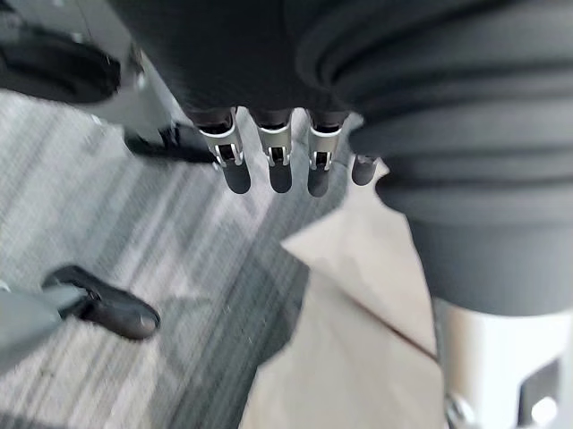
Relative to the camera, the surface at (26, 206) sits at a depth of 60.3 cm.
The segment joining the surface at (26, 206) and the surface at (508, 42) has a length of 84.5 cm.
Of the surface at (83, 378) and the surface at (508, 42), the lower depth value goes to the surface at (508, 42).
